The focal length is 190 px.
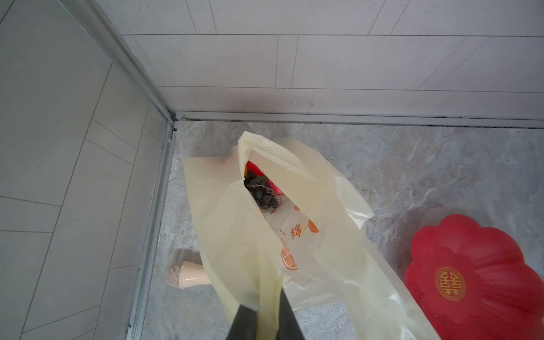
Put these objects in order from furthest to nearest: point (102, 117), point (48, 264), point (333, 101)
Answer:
point (333, 101), point (102, 117), point (48, 264)

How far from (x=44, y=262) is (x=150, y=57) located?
0.362m

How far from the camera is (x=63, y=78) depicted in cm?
26.2

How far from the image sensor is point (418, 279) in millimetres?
389

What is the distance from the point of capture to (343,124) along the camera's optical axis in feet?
1.610

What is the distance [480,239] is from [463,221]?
5.7 cm

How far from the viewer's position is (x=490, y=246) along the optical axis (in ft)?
1.309

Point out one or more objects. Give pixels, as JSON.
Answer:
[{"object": "plastic bag", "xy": [235, 235]}]

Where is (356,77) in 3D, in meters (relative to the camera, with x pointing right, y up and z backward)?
(0.202, 0.207, -0.418)

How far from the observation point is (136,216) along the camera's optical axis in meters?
0.408

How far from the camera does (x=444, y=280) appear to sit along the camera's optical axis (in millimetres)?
394

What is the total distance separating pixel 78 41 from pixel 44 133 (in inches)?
5.53

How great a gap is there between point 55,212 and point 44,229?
0.83 inches

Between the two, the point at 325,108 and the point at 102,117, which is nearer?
the point at 102,117

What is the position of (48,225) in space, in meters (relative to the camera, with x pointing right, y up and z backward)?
(-0.284, -0.058, -0.249)

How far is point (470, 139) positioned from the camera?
48.1 cm

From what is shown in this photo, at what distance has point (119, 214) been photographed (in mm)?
362
